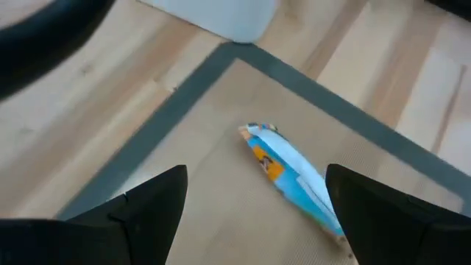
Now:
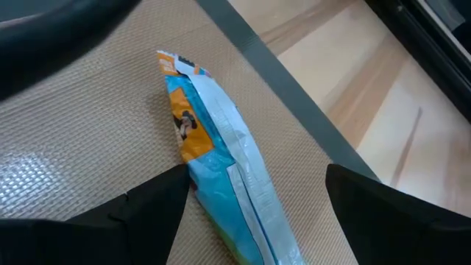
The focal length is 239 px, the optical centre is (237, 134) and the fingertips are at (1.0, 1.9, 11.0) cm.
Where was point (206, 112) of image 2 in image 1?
[275, 152]
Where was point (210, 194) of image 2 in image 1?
[293, 194]
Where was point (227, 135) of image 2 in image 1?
[289, 161]
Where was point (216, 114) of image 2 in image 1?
[280, 152]
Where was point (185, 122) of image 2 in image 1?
[265, 161]
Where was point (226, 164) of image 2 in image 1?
[294, 177]
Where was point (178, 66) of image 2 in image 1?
[250, 131]
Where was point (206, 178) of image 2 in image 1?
[287, 187]
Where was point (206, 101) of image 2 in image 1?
[273, 147]
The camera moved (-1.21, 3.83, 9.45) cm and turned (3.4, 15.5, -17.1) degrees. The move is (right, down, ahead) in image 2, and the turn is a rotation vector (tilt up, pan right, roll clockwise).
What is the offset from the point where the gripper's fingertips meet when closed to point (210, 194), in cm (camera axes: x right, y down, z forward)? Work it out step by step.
Same point in image 1: (293, 194)
Lens distortion: small
With the camera's turn undone = (293, 194) rotated by (-3.4, -15.5, 17.1) degrees = (207, 212)
Parallax in y = 212 - 194 = 18 px
Pixels from centre = 212 - 134 = 78 px
Depth = (focal length * move down - pixels from centre * move ahead) / parallax = (239 * 3.83 - 78 * 9.45) / 18 = (915.37 - 737.1) / 18 = 178.27 / 18 = 9.9 cm
Right of the camera = (x - centre x) * depth / focal length = (210 - 237) * 9.9 / 239 = -1.1 cm
Down from the camera = (y - centre y) * depth / focal length = (194 - 134) * 9.9 / 239 = 2.5 cm
Offset = (right, down, depth) - fingertips = (-1.1, 2.5, 9.9) - (1.0, 1.9, 11.0) = (-2.1, 0.6, -1.1) cm
Between the fingers? maybe
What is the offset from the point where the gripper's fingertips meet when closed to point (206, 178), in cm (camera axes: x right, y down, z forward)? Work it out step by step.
Same point in image 1: (287, 187)
Lens distortion: small
With the camera's turn undone = (287, 187) rotated by (-3.4, -15.5, 17.1) degrees = (203, 204)
Parallax in y = 204 - 178 = 26 px
Pixels from centre = 204 - 134 = 70 px
Depth = (focal length * move down - pixels from centre * move ahead) / parallax = (239 * 3.83 - 70 * 9.45) / 26 = (915.37 - 661.5) / 26 = 253.87 / 26 = 9.8 cm
Right of the camera = (x - centre x) * depth / focal length = (206 - 237) * 9.8 / 239 = -1.3 cm
Down from the camera = (y - centre y) * depth / focal length = (178 - 134) * 9.8 / 239 = 1.8 cm
Offset = (right, down, depth) - fingertips = (-1.3, 1.8, 9.8) - (1.0, 1.9, 11.0) = (-2.3, -0.1, -1.2) cm
Between the fingers? maybe
